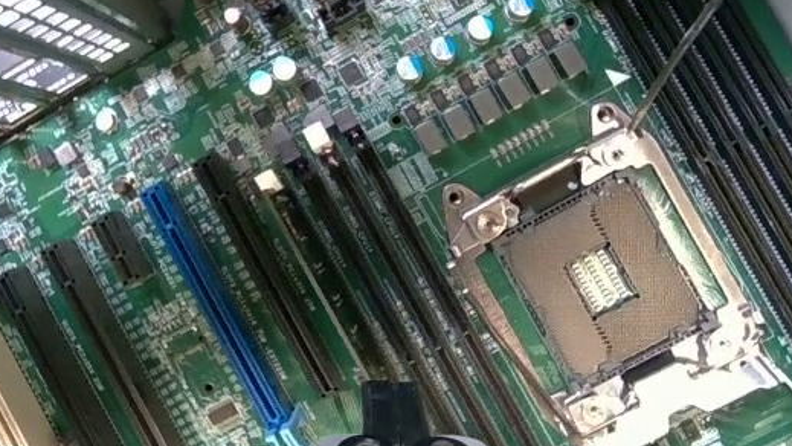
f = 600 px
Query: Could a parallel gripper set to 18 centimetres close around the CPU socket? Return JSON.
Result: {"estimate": true}
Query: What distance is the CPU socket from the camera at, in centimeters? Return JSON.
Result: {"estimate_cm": 20.0}
